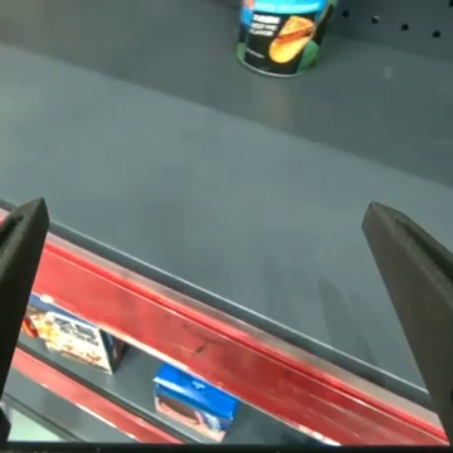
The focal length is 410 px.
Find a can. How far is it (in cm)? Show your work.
Position in the image: (283, 24)
Edge pixels: (238, 38), (322, 38)
Span in the image = 322 - 238 = 84 px
True span ≈ 6.8 cm
Depth = focal length * true span / span in the image = 410 * 6.8 / 84 = 33.2 cm
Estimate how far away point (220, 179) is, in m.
0.28
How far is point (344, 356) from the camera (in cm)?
20.8
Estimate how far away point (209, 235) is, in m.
0.25
